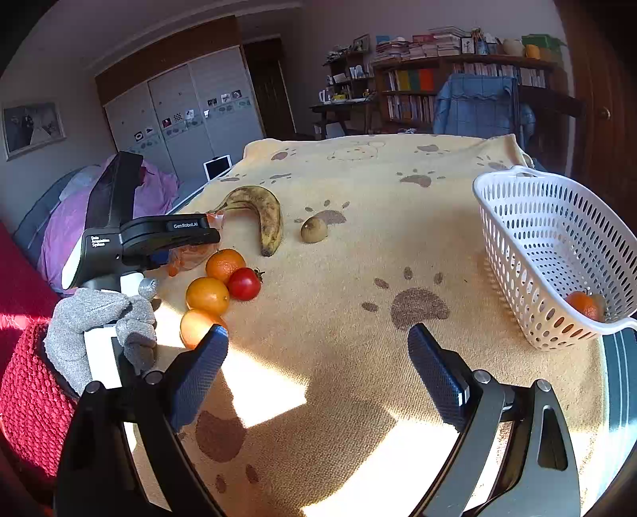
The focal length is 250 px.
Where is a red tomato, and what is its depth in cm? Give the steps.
Location: (244, 284)
Opposite edges: (240, 300), (248, 267)
Size in the image = √((248 - 240)² + (300 - 267)²) = 34 px
Physical size ≈ 3.0 cm
Depth = focal length · physical size / size in the image = 250 · 3.0 / 34 = 22.1 cm
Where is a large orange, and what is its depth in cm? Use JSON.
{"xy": [206, 293], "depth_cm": 19.2}
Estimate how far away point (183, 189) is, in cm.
198.7
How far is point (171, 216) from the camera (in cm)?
17.7
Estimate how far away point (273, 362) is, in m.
0.163
